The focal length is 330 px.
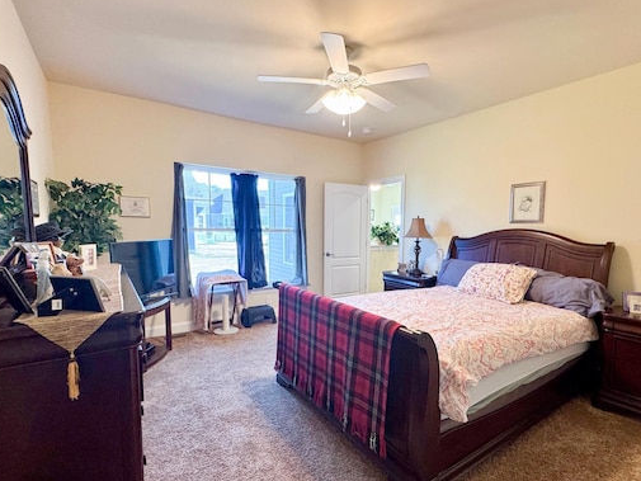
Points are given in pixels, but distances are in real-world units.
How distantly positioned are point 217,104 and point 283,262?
7.58 ft

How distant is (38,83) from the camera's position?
314 cm

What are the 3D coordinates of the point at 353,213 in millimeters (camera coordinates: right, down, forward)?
(550, -405, 5314)

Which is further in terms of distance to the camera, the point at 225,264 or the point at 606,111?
the point at 225,264

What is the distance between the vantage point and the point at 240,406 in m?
2.51

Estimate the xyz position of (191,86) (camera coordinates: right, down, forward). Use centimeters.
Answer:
(-125, -150, 351)

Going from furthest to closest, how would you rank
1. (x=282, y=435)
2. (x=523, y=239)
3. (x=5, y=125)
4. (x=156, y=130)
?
(x=156, y=130) → (x=523, y=239) → (x=282, y=435) → (x=5, y=125)

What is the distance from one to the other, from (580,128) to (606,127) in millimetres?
198

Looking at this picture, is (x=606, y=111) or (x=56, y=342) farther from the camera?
(x=606, y=111)

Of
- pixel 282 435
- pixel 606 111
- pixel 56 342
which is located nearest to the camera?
pixel 56 342

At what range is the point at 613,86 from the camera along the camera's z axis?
8.97 feet

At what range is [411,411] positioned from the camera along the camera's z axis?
1.55 m

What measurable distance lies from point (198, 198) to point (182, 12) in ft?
8.29

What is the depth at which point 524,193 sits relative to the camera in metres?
3.37

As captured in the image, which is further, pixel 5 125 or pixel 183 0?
pixel 183 0

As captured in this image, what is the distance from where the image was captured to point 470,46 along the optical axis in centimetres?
249

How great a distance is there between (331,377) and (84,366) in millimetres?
1374

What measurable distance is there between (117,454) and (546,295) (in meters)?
3.11

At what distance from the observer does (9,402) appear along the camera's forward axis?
3.60ft

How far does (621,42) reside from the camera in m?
2.33

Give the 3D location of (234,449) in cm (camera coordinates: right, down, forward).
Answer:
(-52, 128, 202)

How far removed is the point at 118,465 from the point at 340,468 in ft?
3.75

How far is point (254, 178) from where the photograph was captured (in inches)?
185
